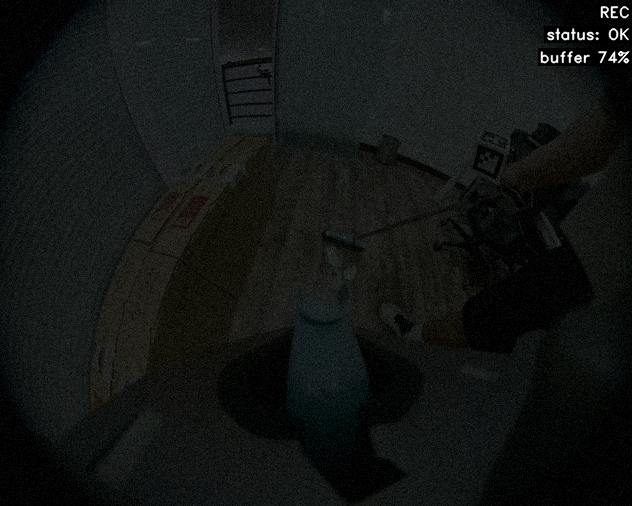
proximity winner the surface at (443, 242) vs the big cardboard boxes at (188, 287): The big cardboard boxes at (188, 287).
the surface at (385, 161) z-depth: 149.7 centimeters.
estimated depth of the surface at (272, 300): 68.8 centimeters.
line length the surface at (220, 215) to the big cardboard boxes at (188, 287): 23.2 centimeters.
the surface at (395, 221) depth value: 105.4 centimeters.
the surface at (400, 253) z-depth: 91.3 centimeters.
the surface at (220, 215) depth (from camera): 41.1 centimeters.
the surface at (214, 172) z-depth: 43.5 centimeters.
